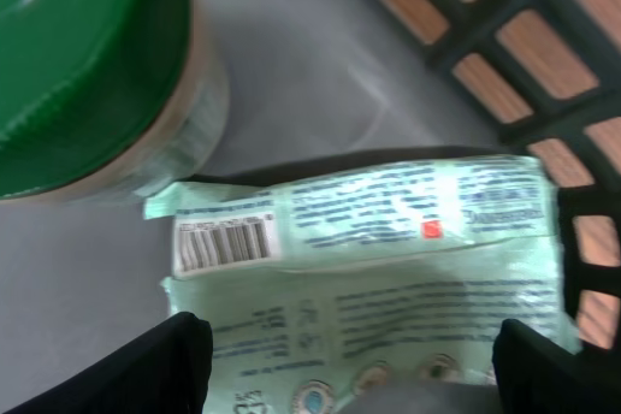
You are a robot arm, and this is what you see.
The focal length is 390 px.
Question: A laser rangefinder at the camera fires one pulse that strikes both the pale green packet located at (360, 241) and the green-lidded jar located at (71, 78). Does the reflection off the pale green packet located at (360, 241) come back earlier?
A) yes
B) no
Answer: B

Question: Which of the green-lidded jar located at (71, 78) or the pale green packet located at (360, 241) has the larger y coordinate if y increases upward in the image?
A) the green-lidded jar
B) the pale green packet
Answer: A

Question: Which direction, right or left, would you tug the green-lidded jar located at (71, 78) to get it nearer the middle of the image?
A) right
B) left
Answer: A

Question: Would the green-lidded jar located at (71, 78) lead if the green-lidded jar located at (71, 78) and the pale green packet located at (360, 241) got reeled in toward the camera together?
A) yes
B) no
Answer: A

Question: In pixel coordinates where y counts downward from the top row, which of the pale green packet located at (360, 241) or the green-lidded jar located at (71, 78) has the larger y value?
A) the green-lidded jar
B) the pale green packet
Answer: B

